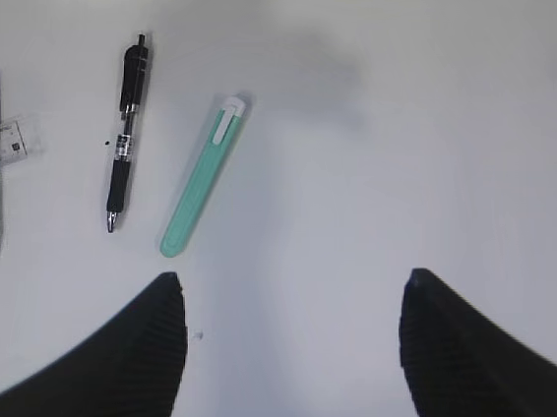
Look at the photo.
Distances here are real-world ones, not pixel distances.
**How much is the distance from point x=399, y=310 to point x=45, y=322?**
266 millimeters.

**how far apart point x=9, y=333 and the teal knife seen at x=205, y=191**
188 millimeters.

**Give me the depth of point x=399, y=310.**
355 millimeters.

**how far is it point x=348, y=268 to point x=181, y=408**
164 millimeters.

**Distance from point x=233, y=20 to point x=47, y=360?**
293 millimeters.

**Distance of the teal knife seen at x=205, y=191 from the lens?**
354 millimeters.

